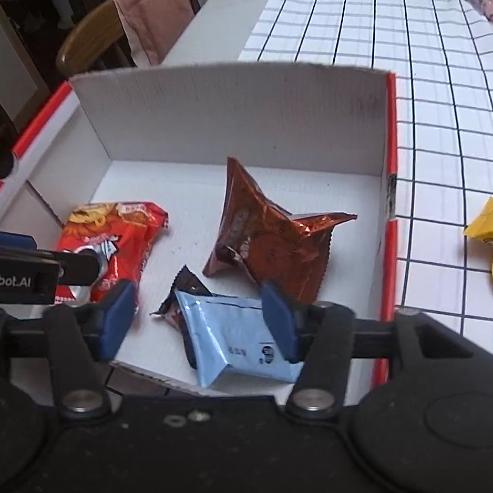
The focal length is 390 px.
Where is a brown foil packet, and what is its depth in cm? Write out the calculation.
Position in the image: (282, 247)
Opposite edges: (221, 218), (326, 266)
Size in pixels = √((326 − 221)² + (266 − 218)²) = 115 px
Real size ≈ 7.7 cm
Distance = focal length × real size / size in pixels = 390 × 7.7 / 115 = 26.1 cm
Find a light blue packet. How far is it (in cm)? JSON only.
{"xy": [229, 335], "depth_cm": 21.8}
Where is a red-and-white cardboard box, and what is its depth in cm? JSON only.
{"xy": [156, 133], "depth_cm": 35.9}
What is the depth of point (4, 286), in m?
0.140
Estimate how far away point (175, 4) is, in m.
0.742
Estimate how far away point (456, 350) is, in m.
0.068
